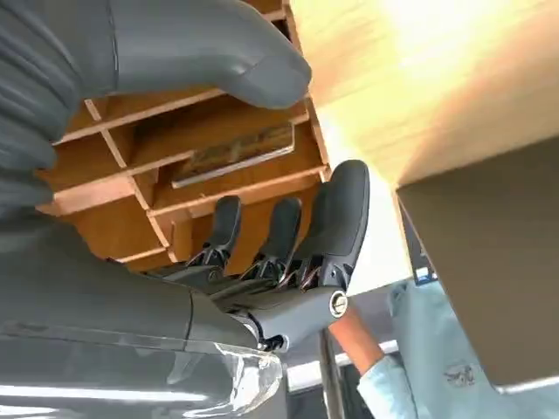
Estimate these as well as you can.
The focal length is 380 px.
Q1. nearer the camera? point (369,379) or point (276,139)
A1. point (276,139)

Q2. Is the separation between the card at (235,156) and the camera under 5 inches? Answer yes or no.
A2. no

Q3. camera to point (260,124) distance pls
Use inches.
A3. 7.6 inches

Q4. Does point (63,189) sit beyond the 10 inches mark from the camera? Answer yes or no.
A4. no

Q5. I need to know: is point (322,167) over 4 inches from the camera? Answer yes or no.
A5. yes

Q6. What's the 3D distance point (307,133) to the card at (235,156)? Use inches.
A6. 2.4 inches

Q7. What's the z-distance of point (318,169) from the camera? Use inches.
A7. 7.9 inches

